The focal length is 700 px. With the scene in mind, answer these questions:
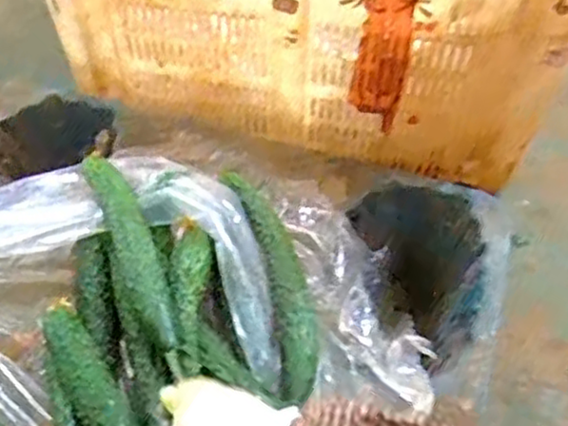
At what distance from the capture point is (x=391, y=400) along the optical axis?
0.57 metres

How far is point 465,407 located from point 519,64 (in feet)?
1.29

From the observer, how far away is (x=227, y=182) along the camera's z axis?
71.2 cm

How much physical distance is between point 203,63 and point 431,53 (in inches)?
10.67

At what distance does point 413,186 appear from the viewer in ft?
2.48

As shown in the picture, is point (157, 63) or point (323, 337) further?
point (157, 63)

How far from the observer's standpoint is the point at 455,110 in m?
0.84

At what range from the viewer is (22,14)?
3.956ft

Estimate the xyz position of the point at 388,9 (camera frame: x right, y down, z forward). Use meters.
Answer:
(0.111, -0.215, 0.743)

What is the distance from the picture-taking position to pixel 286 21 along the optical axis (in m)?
0.77

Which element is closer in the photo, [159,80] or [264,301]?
[264,301]

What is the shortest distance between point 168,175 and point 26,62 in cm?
73.9

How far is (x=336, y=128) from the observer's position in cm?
89.1

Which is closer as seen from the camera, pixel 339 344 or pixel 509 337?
pixel 339 344

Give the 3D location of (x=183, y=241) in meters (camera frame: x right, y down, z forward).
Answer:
(-0.091, 0.025, 0.627)

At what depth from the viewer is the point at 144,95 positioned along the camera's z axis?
91.3 centimetres

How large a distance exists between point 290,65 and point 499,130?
10.50 inches

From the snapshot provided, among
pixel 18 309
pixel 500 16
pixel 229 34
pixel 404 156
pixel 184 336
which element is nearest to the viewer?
pixel 184 336

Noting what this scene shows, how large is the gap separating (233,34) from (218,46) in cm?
2.7

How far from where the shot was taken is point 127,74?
888mm

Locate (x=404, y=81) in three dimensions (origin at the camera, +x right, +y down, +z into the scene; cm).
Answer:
(14.1, -15.4, 81.7)

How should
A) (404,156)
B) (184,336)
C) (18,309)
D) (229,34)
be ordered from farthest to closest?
(404,156)
(229,34)
(18,309)
(184,336)

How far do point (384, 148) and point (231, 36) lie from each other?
243 millimetres
